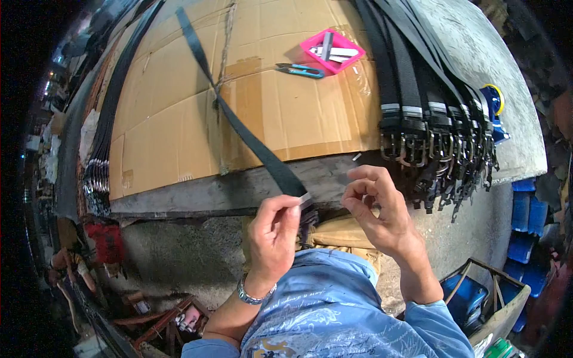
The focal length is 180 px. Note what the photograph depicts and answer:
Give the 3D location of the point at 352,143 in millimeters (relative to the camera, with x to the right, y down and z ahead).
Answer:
(87, -72, 309)

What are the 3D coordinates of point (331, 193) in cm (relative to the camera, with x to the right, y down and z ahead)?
(5.1, 1.6, 32.2)

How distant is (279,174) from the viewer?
0.863 ft

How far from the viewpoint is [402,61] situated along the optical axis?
267 mm

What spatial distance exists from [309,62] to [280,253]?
35.0 centimetres

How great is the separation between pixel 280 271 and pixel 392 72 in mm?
404

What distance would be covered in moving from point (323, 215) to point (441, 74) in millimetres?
461

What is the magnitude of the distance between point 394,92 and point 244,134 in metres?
0.29

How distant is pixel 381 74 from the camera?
0.972 feet

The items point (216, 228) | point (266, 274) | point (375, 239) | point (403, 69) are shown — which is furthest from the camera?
point (216, 228)

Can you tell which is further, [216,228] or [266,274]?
[216,228]

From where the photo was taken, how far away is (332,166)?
1.084 feet

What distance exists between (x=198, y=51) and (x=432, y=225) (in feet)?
4.96

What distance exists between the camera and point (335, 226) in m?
0.50

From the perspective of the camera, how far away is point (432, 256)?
1.04 m

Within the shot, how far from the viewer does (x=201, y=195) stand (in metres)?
0.34

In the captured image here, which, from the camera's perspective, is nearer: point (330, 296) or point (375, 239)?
point (375, 239)

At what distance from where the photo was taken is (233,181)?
0.34 m

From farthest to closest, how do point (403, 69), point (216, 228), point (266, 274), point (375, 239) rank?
point (216, 228)
point (403, 69)
point (266, 274)
point (375, 239)

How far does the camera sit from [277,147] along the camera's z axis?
317mm

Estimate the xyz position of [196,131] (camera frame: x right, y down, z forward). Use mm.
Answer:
(-230, -115, 336)

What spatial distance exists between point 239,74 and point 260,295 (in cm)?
42.1
